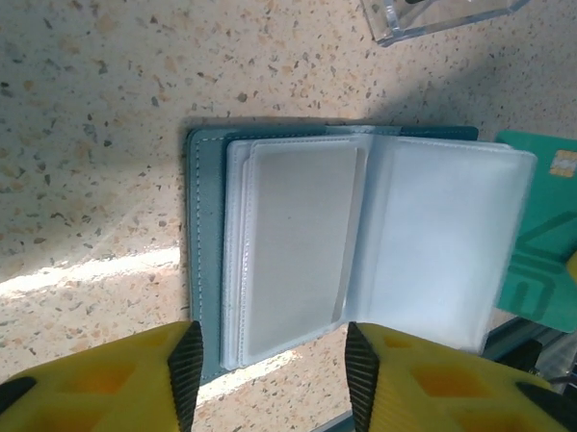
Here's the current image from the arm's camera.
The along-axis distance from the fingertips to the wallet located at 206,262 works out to 44 mm.
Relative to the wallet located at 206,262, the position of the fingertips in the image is lower.
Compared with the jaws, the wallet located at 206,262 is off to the left.
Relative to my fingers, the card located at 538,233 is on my right.
